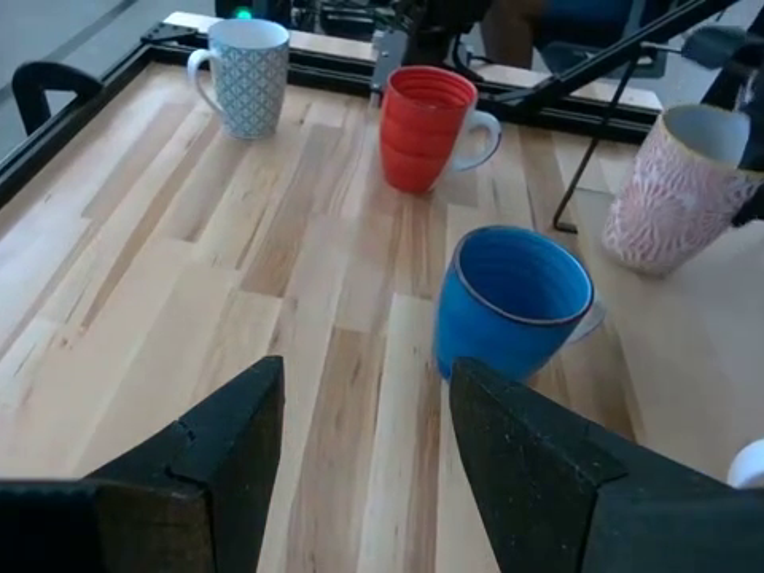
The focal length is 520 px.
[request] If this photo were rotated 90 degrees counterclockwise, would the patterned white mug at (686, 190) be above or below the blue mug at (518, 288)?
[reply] above
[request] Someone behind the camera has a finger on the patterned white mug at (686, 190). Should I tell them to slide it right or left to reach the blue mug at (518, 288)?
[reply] left
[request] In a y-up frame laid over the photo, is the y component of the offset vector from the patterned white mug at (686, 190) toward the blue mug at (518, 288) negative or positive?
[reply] negative
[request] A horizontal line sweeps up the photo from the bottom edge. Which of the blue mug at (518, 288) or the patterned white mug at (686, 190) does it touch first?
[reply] the blue mug
